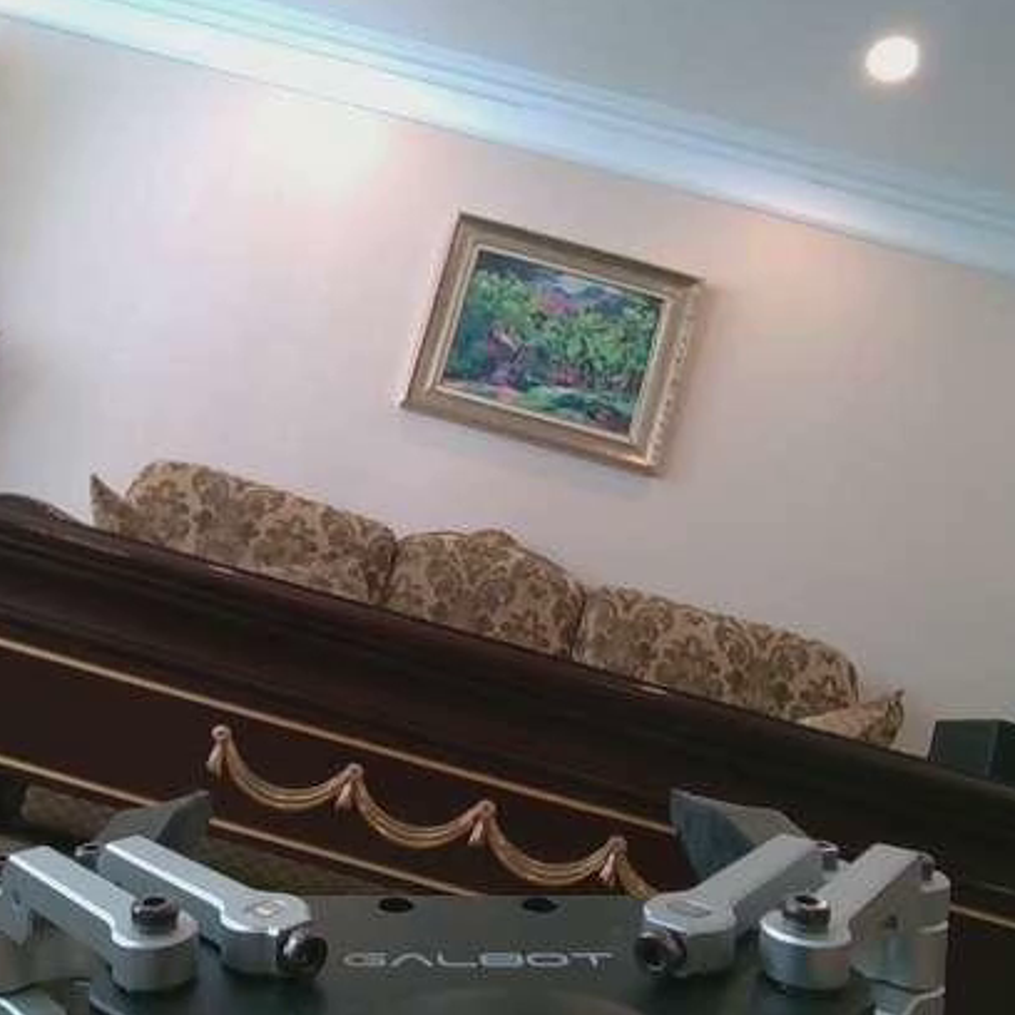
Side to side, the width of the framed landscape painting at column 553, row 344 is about 2.5 feet.
